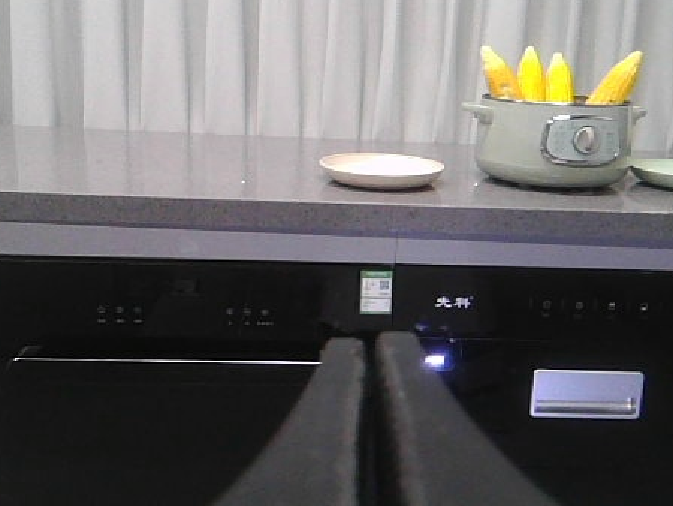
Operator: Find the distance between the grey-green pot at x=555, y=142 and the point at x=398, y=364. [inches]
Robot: 40 in
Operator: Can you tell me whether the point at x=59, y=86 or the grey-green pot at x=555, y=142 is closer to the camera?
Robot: The grey-green pot at x=555, y=142
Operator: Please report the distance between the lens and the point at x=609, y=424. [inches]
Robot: 43 in
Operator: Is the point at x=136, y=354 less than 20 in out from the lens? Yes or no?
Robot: No
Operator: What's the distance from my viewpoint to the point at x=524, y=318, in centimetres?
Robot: 105 cm
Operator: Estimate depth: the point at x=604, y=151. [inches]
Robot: 42 in
